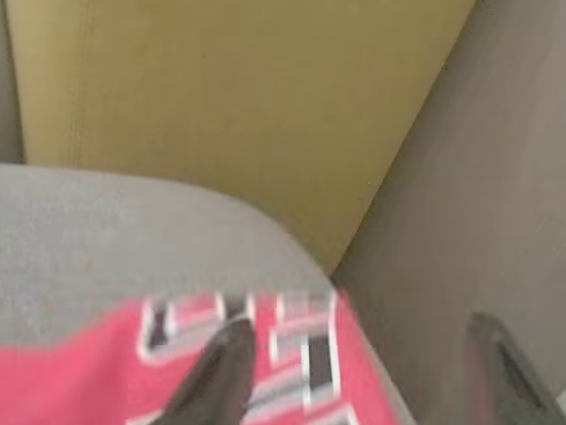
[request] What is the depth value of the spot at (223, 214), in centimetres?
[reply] About 37.4 cm.
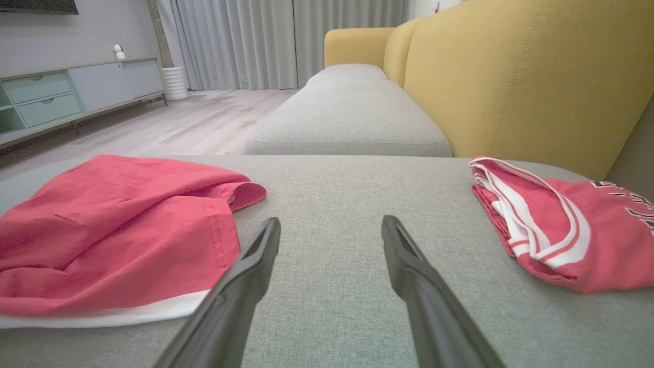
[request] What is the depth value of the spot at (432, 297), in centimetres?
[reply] About 6.9 cm.
